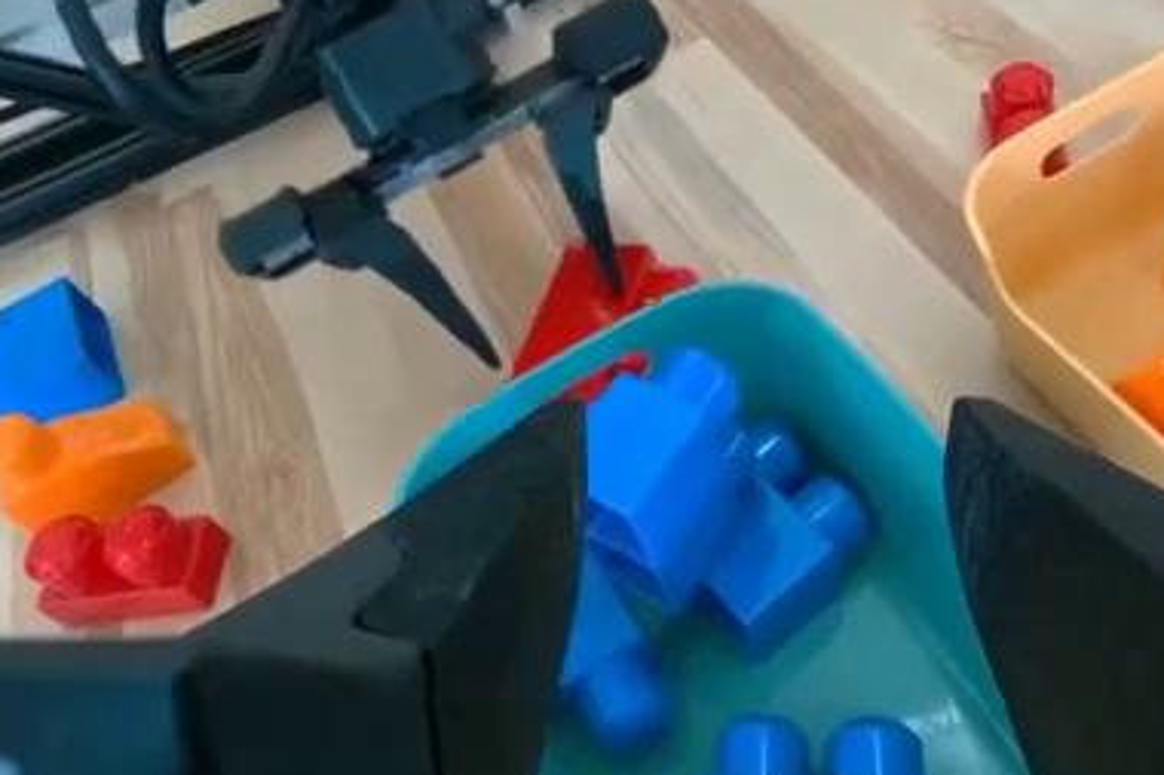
(1) Drag the red block seen at (120,574) horizontally toward the nearest side edge of the frame. Which of its sides is at the back, right or left?
Solution: right
(2) If the camera panned left, would the red block seen at (120,574)'s distance from the centre of the view grow?
Solution: no
